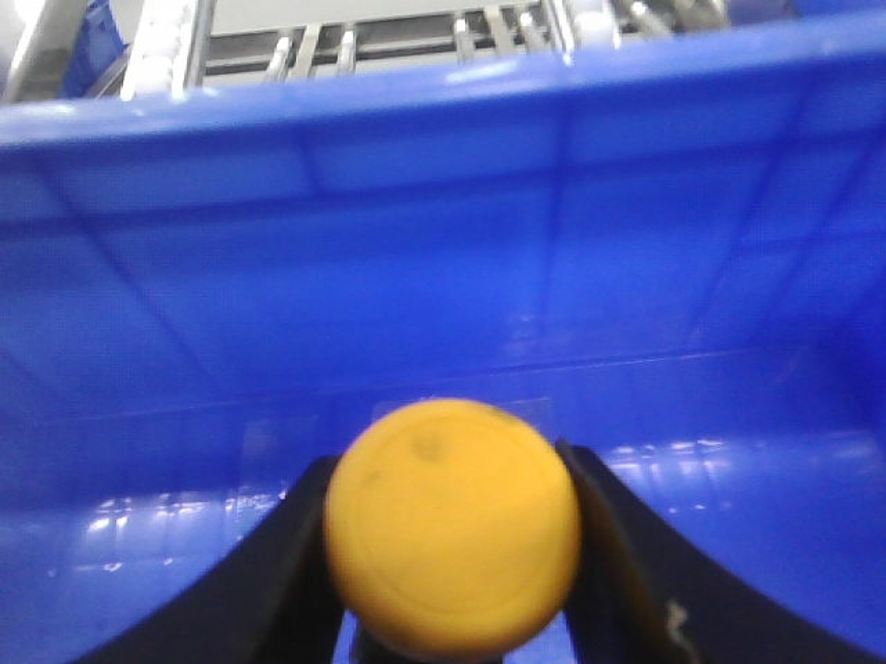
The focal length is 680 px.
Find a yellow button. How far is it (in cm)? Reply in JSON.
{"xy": [453, 522], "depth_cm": 9.8}
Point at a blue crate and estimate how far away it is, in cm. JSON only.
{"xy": [623, 248], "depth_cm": 23.7}
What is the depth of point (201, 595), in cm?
7.4
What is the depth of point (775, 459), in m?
0.28
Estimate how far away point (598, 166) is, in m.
0.20
